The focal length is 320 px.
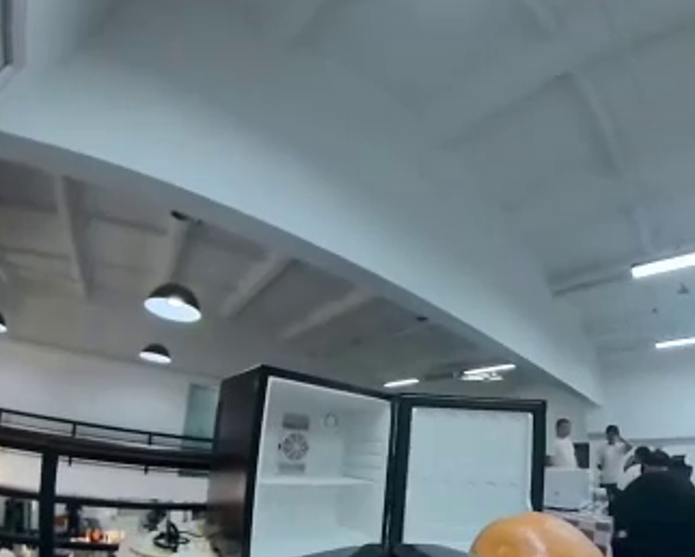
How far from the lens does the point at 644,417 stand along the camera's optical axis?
3.61 metres

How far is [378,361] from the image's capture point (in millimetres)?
4985

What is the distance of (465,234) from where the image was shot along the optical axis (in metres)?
3.02

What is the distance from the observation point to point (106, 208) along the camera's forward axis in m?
3.12

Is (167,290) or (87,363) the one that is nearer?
(167,290)

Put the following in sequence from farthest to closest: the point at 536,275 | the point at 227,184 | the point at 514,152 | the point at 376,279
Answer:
the point at 536,275 > the point at 514,152 > the point at 376,279 > the point at 227,184

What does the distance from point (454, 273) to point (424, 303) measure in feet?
1.69

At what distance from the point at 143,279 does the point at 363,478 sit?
4251 millimetres

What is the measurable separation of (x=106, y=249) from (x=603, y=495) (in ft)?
17.17

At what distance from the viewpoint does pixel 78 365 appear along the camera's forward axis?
13.579ft

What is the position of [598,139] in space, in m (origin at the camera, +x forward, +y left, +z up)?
(2.537, -2.167, 1.416)

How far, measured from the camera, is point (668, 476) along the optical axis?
37.33 inches

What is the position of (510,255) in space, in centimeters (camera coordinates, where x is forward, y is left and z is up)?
(349.3, -179.9, 32.7)

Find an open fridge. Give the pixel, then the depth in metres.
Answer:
[383,469], 0.793 metres

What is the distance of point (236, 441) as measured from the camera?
0.71m

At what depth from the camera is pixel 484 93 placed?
2.60 meters

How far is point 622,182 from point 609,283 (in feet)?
5.40

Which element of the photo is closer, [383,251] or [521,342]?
[383,251]
